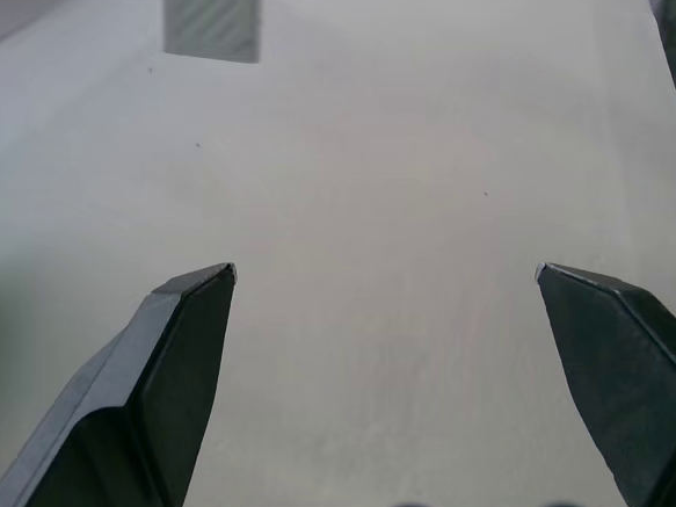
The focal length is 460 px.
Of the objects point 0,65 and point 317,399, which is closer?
point 317,399

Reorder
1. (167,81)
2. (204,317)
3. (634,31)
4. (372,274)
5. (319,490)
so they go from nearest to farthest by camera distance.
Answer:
1. (204,317)
2. (319,490)
3. (372,274)
4. (167,81)
5. (634,31)

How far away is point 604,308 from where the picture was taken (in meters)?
0.079

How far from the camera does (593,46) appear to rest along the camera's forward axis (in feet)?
1.192

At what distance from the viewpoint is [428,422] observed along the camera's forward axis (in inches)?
6.26

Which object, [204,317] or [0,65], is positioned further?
[0,65]

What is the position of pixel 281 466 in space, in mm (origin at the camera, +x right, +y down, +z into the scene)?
(-18, 66, 141)

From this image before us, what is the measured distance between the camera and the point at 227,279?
0.101 meters

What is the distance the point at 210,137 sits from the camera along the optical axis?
23.3 cm

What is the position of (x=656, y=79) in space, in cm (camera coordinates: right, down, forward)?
(24.8, -13.6, 34.4)

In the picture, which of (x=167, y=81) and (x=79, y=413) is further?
(x=167, y=81)

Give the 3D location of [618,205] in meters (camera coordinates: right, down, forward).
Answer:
(0.154, -0.026, 0.244)

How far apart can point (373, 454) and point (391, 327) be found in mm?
49

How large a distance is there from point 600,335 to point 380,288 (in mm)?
116

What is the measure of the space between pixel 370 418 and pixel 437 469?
2.8cm

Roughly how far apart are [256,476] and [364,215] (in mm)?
121

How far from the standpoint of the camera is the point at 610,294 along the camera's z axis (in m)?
0.078

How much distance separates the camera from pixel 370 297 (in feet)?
0.617

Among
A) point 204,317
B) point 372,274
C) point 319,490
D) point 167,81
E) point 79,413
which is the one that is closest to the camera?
point 79,413

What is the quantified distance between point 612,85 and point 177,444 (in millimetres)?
375

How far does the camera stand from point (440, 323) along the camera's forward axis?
18.4 centimetres

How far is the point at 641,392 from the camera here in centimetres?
6.8
